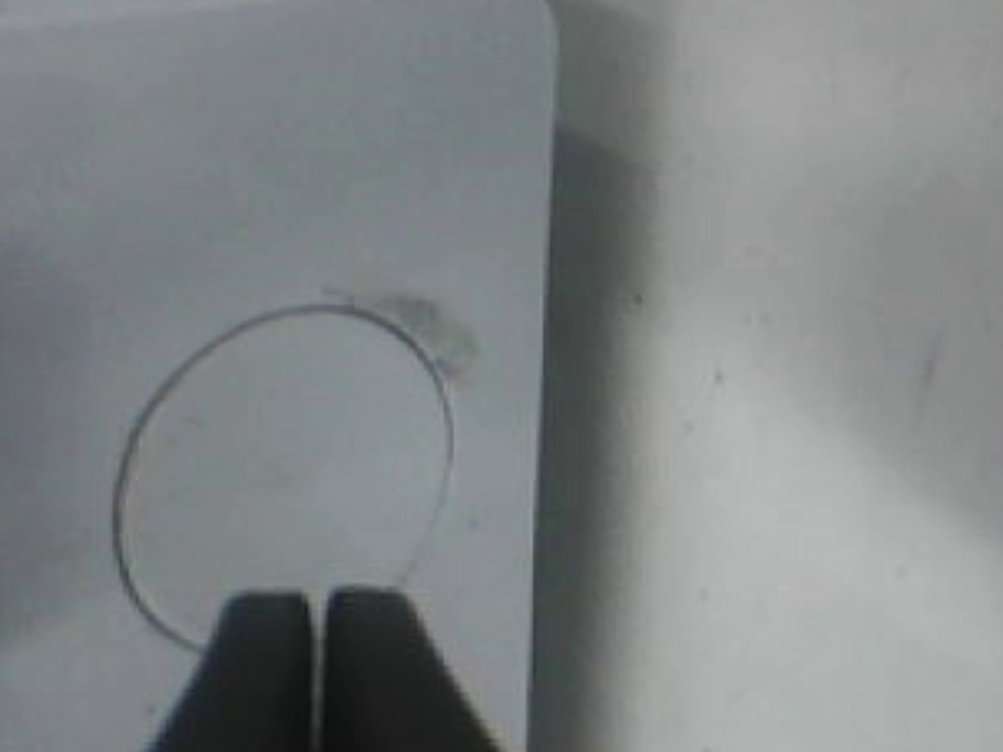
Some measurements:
How far should the jaws open to grab the round button at (x=286, y=452)? Answer: 3.4 centimeters
distance camera the round button at (x=286, y=452) Answer: 15.7 centimeters
